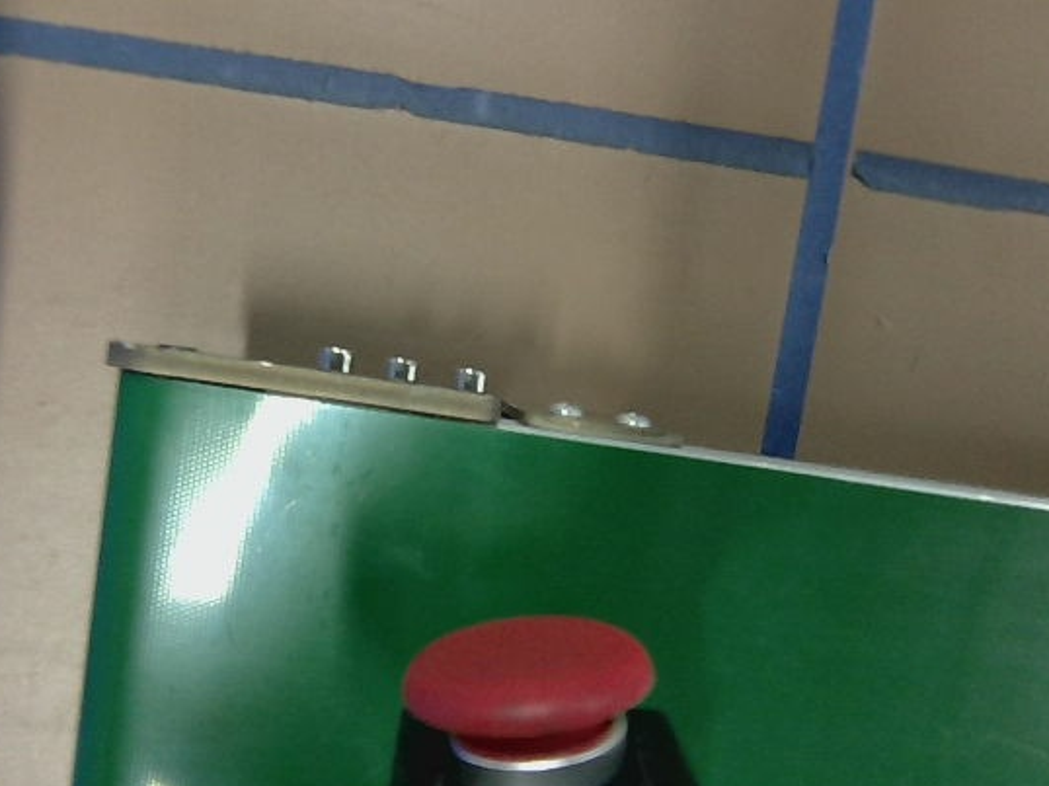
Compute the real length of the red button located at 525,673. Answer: Probably 4.0 centimetres.
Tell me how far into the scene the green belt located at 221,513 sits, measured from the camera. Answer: Roughly 19.8 centimetres.
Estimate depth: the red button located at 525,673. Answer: It's about 14.2 centimetres away.
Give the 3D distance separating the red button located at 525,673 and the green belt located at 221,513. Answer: They're about 8.7 centimetres apart.
